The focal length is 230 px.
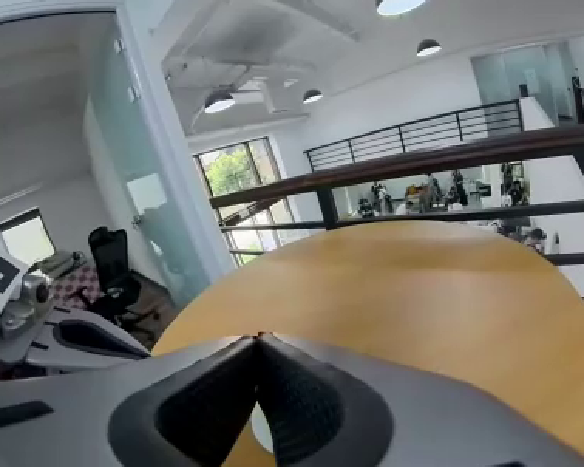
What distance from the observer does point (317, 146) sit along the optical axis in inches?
276.39

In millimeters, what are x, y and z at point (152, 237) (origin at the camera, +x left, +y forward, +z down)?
(1149, 1716, 46)

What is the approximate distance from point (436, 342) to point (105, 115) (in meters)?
2.30

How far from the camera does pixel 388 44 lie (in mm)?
4536

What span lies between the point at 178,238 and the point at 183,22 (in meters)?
1.46

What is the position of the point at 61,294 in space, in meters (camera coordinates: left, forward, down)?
(2.239, 1.626, 0.663)

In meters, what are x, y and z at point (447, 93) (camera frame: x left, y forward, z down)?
(-3.895, 4.646, -3.294)

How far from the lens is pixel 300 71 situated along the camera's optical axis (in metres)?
5.16

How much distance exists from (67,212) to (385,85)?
24.335 ft

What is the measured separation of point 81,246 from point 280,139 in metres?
5.40

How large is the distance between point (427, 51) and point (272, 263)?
5.49 metres

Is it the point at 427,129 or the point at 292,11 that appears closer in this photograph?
the point at 292,11

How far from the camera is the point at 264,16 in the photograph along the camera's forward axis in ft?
9.84

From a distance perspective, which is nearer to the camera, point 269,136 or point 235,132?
point 235,132

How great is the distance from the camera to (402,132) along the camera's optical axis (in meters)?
5.66

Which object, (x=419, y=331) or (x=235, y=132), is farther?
(x=235, y=132)

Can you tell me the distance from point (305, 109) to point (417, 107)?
3.17 metres

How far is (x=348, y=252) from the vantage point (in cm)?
75.2

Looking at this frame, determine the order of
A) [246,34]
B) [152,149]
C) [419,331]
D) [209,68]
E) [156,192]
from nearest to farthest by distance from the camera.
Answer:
[419,331], [152,149], [156,192], [246,34], [209,68]

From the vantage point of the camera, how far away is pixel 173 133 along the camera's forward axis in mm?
1170

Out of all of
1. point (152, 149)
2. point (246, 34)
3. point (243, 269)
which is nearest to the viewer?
point (243, 269)

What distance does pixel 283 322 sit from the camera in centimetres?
53.4

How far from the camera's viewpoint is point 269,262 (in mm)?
878
